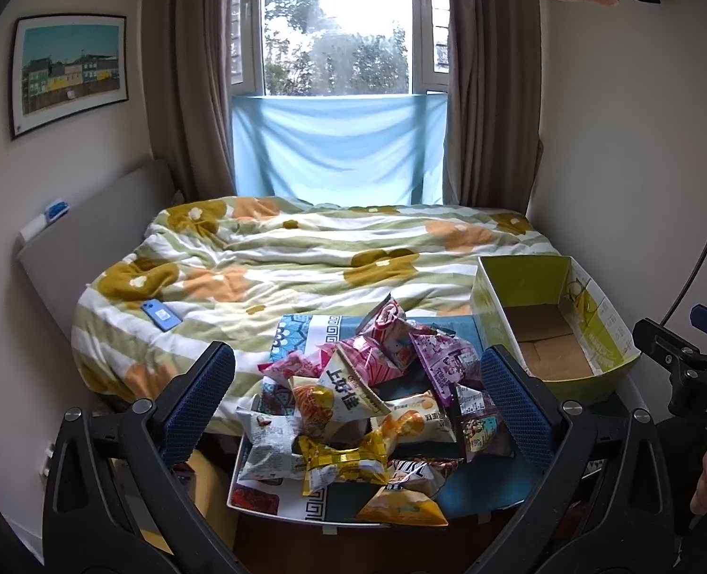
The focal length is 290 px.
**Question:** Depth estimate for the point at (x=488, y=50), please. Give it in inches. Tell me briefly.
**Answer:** Relative to the camera, the point at (x=488, y=50) sits at a depth of 38.3 inches.

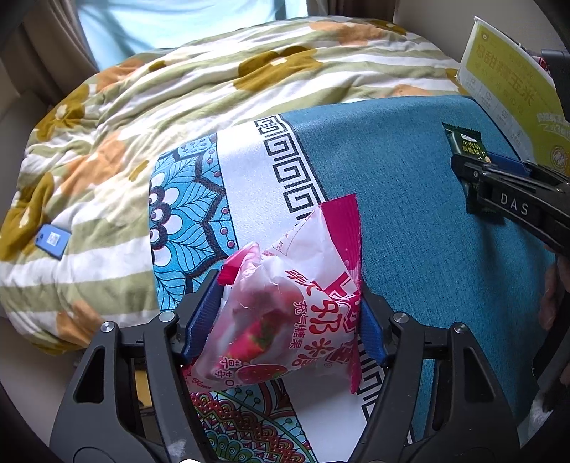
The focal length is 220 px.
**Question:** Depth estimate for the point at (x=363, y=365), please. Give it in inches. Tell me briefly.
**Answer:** Relative to the camera, the point at (x=363, y=365) sits at a depth of 3.9 inches.

